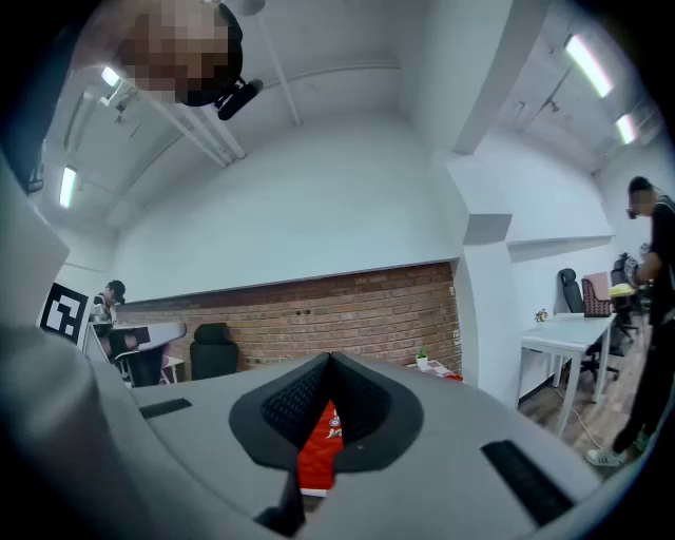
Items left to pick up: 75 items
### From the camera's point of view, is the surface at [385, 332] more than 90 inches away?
no

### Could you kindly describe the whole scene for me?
A fisheye camera looks out over a gripper with black fingertips, with something red visible between them. Behind it is an office-like room with a wall that is white above and brick below, along with desks and dark chairs. One person stands on the right, another is at the far left, and someone with a blurred face is close to the camera at the top left.

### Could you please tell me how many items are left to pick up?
There are 75 items left to pick up.

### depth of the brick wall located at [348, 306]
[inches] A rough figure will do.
approx. 42 inches

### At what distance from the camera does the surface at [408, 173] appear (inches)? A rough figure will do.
approx. 41 inches

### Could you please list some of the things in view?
Gripper, people, chairs, white table, brick wall, lights

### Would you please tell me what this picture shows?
It shows a wide fisheye view over a grey and black gripper in an office-like room with a few people, chairs and tables.

